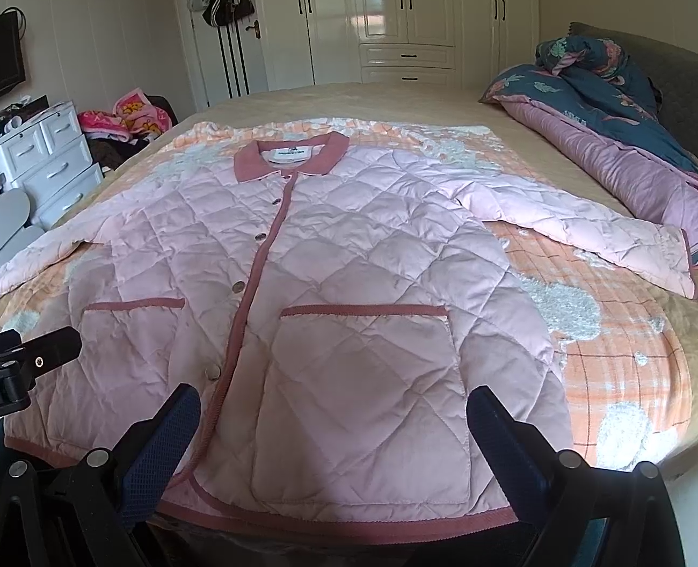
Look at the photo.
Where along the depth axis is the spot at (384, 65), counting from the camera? 227.1 cm.
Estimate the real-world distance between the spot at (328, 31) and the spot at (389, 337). 279.2 cm.
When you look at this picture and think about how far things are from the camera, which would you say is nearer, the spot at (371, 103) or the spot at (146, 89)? The spot at (371, 103).
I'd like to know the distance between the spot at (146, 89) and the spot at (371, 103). 234.4 cm.
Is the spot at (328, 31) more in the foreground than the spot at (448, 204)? No.
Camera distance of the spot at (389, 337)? 22.8 cm.
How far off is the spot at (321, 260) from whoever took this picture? 30.9 cm.
